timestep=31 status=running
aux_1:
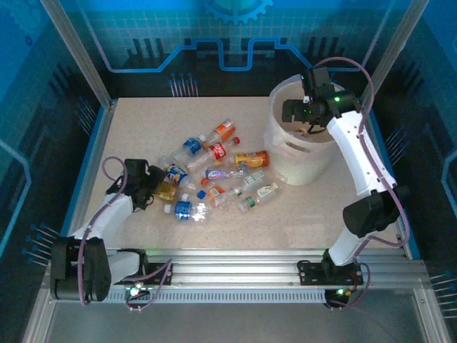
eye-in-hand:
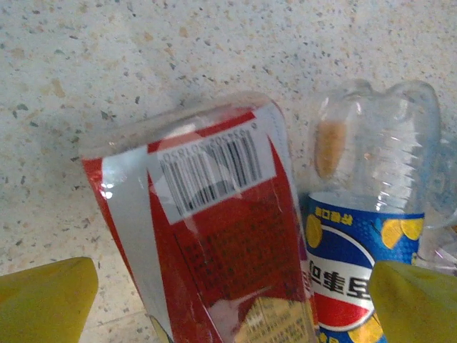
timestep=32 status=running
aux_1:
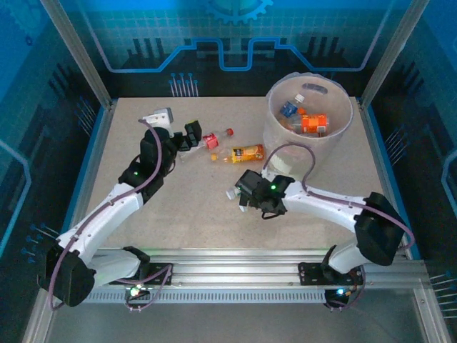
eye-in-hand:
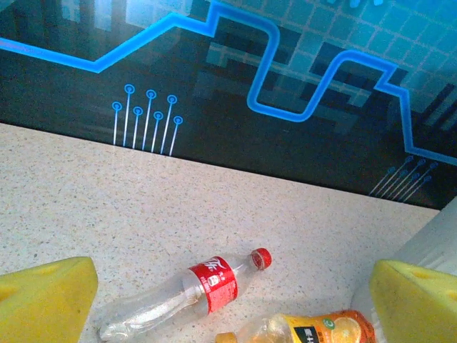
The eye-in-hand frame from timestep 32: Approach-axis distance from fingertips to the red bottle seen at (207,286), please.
163 mm
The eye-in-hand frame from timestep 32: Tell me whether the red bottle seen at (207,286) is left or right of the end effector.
left
